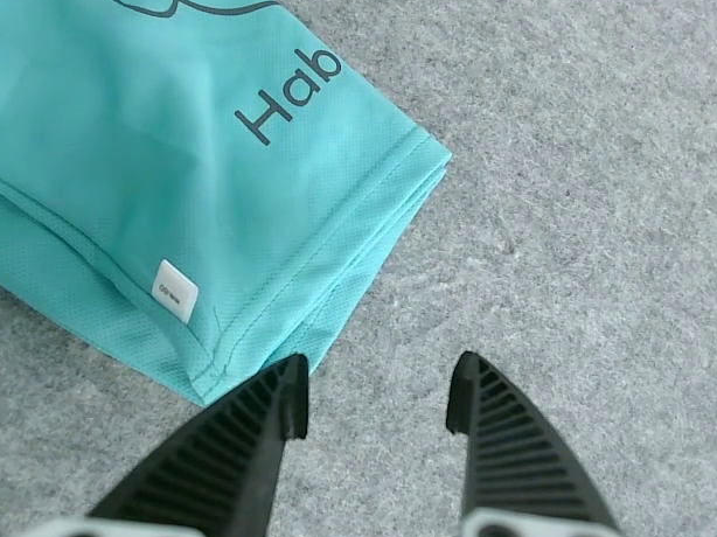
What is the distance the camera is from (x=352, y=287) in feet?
0.68

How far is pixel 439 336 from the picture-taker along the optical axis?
225mm

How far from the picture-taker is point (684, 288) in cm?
27.1

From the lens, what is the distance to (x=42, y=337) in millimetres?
182

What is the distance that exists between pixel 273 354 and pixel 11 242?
0.316ft

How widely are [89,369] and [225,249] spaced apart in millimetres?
63

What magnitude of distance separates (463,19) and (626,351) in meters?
0.18

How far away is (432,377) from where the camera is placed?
22.1cm

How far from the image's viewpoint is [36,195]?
18.1 cm

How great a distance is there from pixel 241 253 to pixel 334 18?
0.13 metres

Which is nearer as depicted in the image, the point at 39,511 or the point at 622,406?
the point at 39,511

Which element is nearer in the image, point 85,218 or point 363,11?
point 85,218

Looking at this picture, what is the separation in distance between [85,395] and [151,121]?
0.322 feet

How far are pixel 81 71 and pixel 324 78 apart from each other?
0.09m

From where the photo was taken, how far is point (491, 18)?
10.61 inches

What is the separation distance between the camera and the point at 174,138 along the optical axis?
190 millimetres

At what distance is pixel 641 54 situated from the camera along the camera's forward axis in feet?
0.97

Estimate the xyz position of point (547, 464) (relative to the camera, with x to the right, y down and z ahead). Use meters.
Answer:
(0.032, 0.033, 0.089)

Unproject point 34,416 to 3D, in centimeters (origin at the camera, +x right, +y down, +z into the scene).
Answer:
(-10.8, 4.9, 17.7)

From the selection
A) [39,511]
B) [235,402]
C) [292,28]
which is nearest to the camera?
[235,402]

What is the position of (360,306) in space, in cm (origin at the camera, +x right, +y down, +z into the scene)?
(0.1, 1.6, 21.7)

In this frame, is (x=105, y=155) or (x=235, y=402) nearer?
(x=235, y=402)

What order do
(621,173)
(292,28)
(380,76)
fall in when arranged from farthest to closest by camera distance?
(621,173)
(380,76)
(292,28)
